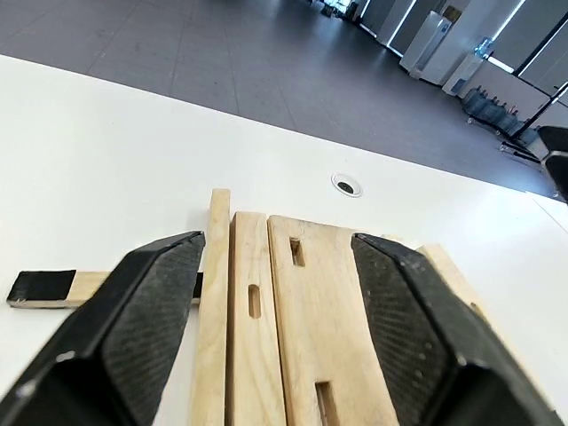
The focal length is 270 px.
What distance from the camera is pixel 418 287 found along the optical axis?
2.37 inches

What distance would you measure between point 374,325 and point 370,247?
23mm

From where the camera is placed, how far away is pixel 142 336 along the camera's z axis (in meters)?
0.061

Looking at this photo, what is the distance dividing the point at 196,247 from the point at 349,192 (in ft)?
1.208

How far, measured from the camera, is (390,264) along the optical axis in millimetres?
69

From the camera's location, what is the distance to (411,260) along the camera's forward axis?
6.8 centimetres

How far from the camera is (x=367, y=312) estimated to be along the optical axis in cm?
8.7

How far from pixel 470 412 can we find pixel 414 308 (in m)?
0.021

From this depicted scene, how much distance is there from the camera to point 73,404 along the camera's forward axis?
0.165ft

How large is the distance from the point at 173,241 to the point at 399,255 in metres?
0.063

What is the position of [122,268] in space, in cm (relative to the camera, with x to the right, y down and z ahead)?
(-3.9, 1.0, 6.5)

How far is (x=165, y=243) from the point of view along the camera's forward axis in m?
0.075

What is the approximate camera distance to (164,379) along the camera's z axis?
0.234 ft

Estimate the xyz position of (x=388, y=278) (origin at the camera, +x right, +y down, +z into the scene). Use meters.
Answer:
(0.028, 0.014, 0.071)

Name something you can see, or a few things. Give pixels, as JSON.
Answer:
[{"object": "black-tipped crossbar", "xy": [84, 286]}]
